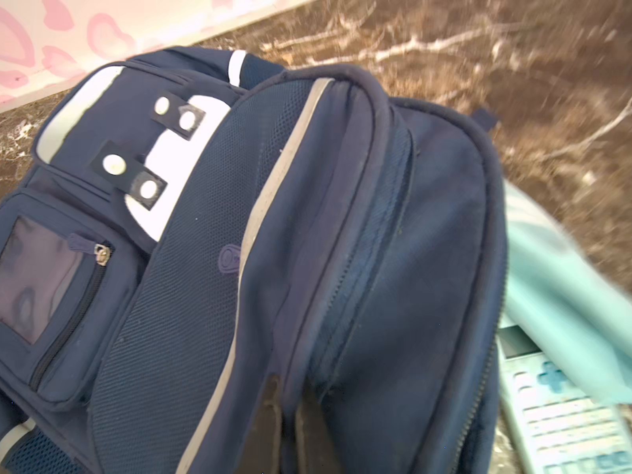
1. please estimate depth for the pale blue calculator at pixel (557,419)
0.234 m
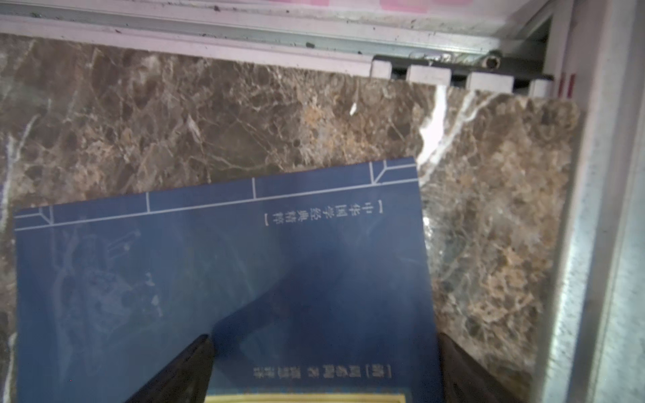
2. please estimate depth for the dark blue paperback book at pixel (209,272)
0.099 m
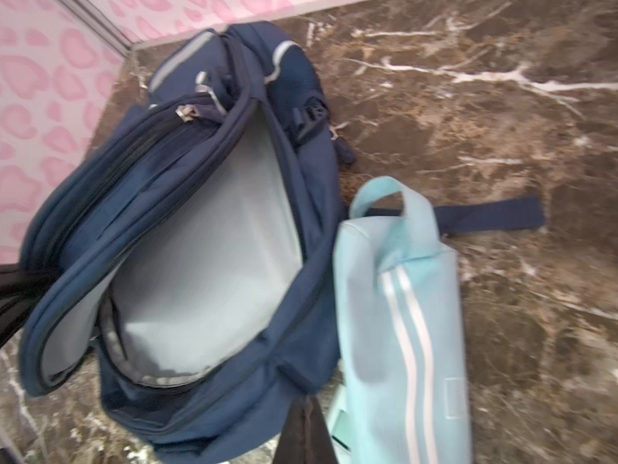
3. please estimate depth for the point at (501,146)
0.251 m
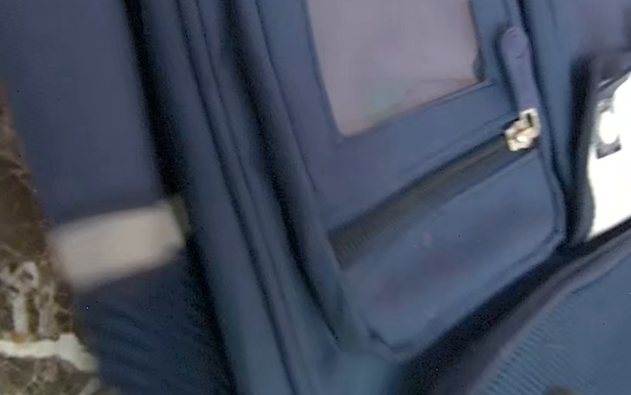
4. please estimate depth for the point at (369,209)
0.155 m
